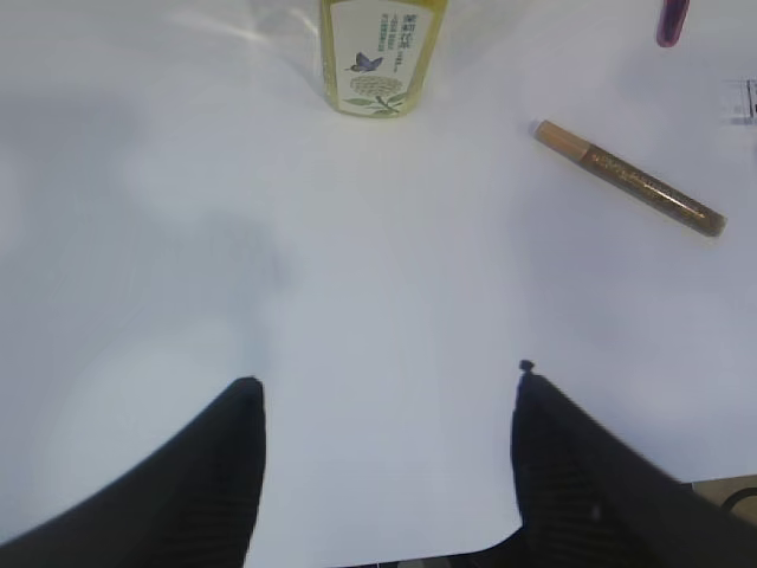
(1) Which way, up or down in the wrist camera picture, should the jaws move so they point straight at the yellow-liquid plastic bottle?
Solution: up
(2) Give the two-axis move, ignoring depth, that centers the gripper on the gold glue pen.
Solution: right: 12.6 centimetres; up: 0.5 centimetres
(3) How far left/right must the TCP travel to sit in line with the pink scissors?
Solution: right: 18.7 centimetres
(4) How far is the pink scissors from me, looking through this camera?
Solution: 38.9 centimetres
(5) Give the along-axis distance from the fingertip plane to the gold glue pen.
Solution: 26.2 centimetres
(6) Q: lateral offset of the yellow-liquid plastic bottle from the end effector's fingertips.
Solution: left: 0.3 centimetres
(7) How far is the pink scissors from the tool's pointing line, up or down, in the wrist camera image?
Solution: up: 8.2 centimetres
